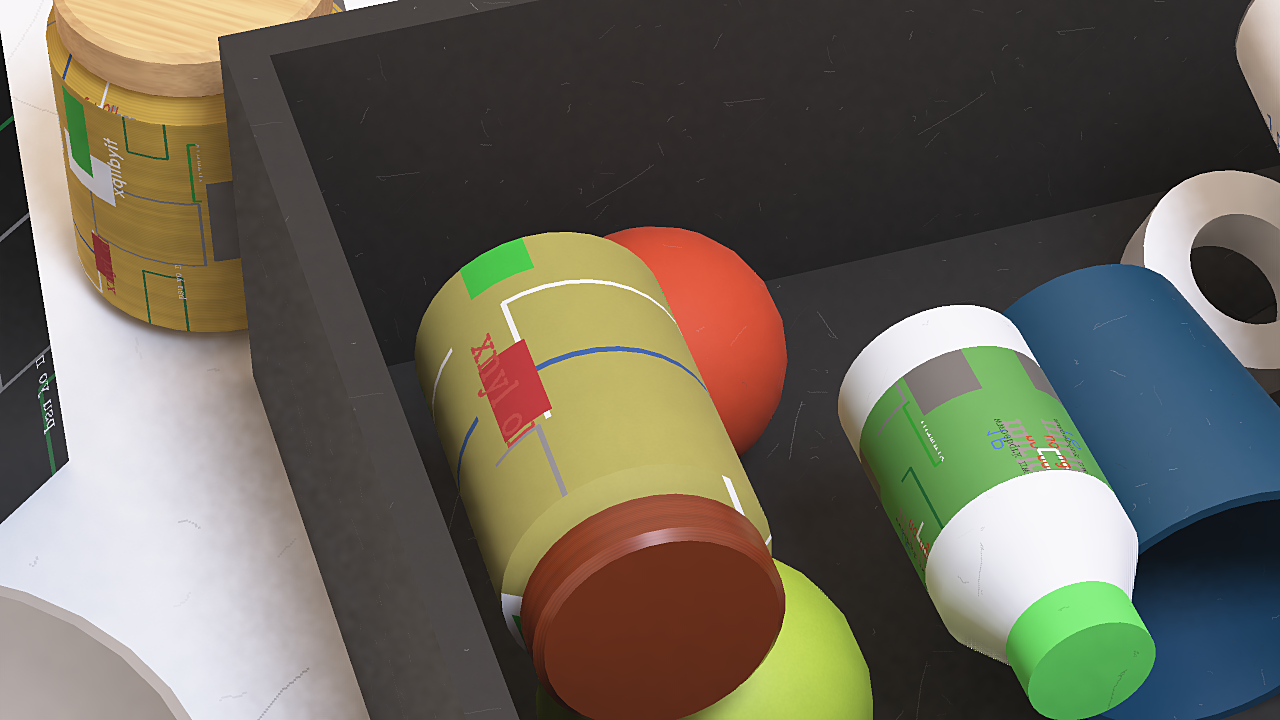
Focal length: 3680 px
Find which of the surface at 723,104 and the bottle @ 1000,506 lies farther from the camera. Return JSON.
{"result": "surface at 723,104"}
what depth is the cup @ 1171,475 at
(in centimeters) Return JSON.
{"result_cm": 84.8}
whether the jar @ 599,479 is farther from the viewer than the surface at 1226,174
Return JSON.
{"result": false}
